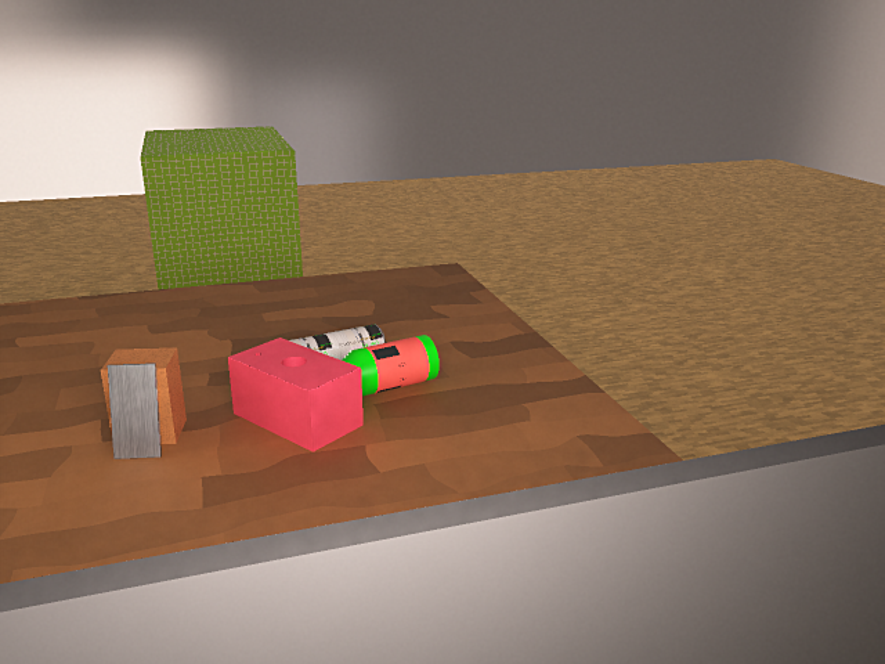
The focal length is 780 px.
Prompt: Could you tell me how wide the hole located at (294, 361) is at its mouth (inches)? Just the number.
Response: 1.2

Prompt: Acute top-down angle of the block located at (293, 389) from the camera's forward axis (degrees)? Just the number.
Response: 51

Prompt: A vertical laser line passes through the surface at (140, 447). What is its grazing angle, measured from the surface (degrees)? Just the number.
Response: 15

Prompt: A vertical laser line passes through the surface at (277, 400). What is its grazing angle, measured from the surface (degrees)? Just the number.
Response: 0

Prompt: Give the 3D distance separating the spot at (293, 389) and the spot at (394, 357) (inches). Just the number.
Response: 6.6

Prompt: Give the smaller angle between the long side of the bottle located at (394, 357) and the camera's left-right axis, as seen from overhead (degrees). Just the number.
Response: 30

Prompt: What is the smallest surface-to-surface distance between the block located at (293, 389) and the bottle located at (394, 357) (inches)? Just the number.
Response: 0.3

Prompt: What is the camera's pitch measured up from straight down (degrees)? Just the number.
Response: 68

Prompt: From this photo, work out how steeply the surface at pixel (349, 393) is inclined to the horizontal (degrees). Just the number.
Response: 90

